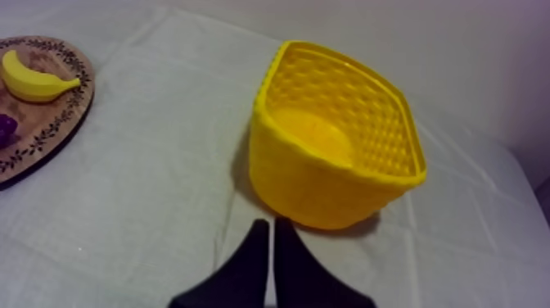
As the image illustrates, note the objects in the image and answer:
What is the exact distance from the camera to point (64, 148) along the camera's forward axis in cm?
27.9

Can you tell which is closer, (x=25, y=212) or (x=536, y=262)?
(x=25, y=212)

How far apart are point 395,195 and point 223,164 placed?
0.184 metres

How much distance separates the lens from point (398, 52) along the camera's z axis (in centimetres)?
60.7

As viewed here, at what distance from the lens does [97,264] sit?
0.220 meters

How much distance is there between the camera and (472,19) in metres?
0.541

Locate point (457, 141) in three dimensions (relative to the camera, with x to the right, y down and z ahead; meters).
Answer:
(0.366, -0.029, 0.600)

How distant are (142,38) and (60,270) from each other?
0.390 m

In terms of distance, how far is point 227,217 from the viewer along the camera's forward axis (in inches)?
11.85

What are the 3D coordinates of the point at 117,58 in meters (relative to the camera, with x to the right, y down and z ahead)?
(-0.245, -0.142, 0.408)

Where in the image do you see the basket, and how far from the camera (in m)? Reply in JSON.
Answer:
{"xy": [331, 160], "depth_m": 0.243}

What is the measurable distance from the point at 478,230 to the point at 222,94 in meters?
0.442

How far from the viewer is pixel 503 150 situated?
689 mm

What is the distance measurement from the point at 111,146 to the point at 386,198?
0.285 meters

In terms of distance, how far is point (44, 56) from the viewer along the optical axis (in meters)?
0.346

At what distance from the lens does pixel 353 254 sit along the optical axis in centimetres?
32.1

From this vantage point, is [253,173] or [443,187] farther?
[443,187]

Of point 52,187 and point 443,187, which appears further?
point 443,187
